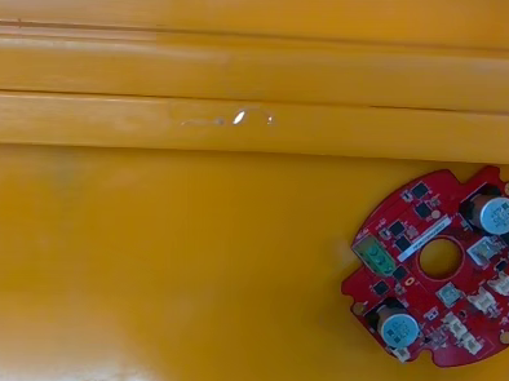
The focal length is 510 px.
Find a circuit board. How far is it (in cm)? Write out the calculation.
Pixel: (442, 266)
Edge pixels: (435, 172), (435, 363)
Span in the image = 363 - 172 = 191 px
True span ~ 8.9 cm
Distance = focal length * true span / span in the image = 510 * 8.9 / 191 = 23.8 cm
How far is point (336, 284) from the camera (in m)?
0.240
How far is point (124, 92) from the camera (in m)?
0.146
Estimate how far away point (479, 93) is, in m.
0.148
